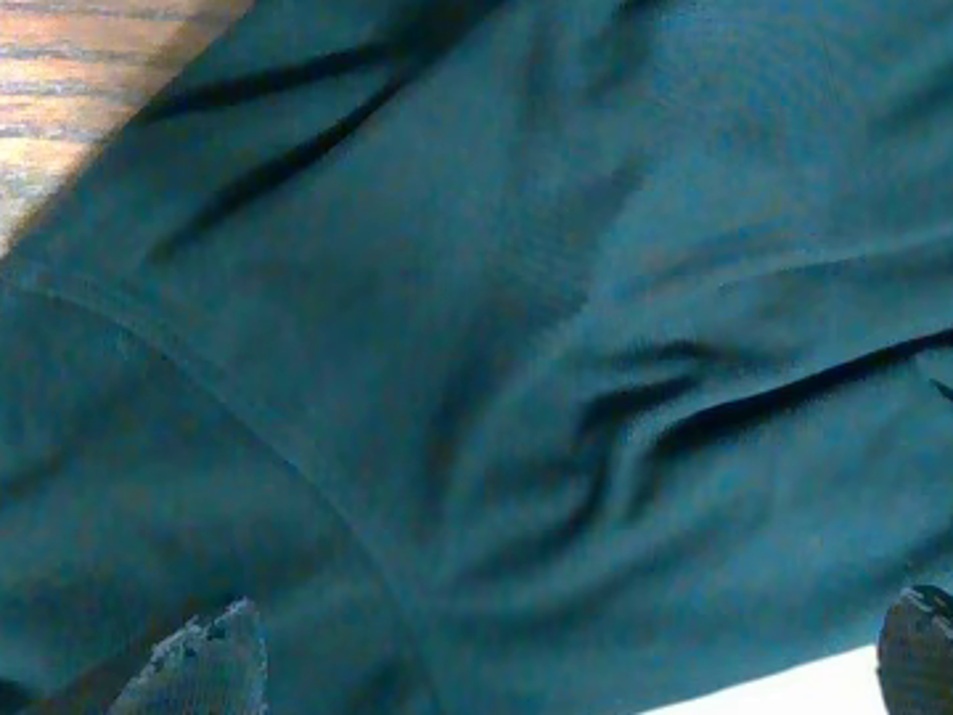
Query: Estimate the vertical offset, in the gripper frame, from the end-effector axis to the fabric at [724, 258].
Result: Down: 0.036 metres.
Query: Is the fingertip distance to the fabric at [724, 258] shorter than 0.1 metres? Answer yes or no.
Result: No.
